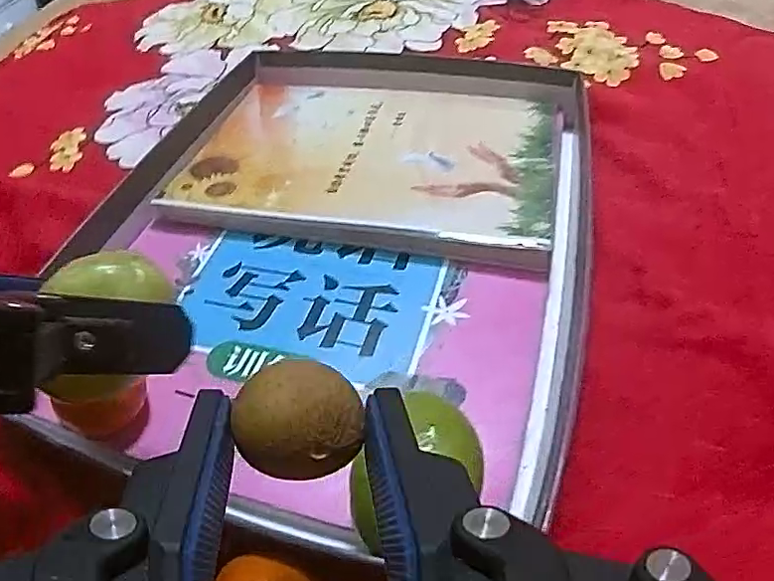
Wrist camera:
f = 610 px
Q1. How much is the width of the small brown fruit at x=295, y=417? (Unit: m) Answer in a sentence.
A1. For the small brown fruit at x=295, y=417, the width is 0.025 m.

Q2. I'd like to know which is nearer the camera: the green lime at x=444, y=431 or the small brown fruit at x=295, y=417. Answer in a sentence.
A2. Comparing how far the green lime at x=444, y=431 and the small brown fruit at x=295, y=417 are from the camera, the nearer is the small brown fruit.

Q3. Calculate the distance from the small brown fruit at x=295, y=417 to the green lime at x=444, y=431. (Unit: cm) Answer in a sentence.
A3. The distance of the small brown fruit at x=295, y=417 from the green lime at x=444, y=431 is about 7.4 cm.

